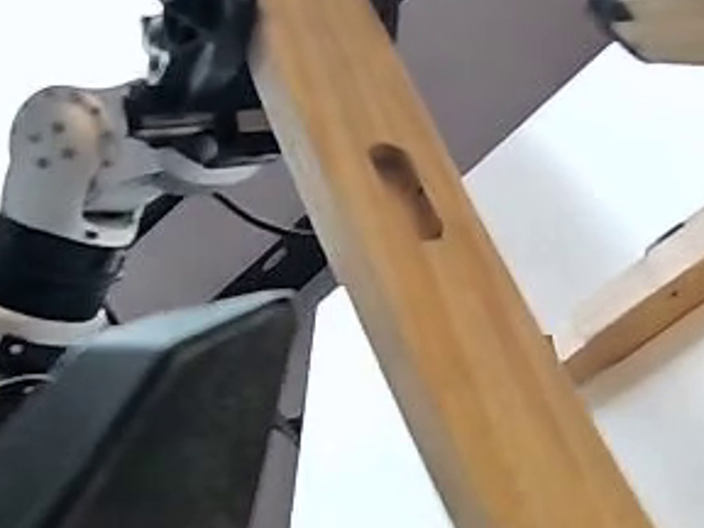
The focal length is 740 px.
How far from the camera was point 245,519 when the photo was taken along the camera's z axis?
0.087 metres

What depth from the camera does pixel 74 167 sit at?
1.228 feet

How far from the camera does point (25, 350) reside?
1.349 ft

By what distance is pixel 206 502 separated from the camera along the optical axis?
3.07 inches

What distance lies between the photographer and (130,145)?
14.49 inches

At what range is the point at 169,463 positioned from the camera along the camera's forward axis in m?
0.072

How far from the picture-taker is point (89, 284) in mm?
411

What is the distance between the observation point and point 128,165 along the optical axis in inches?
14.76

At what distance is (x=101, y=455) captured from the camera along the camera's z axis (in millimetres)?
66
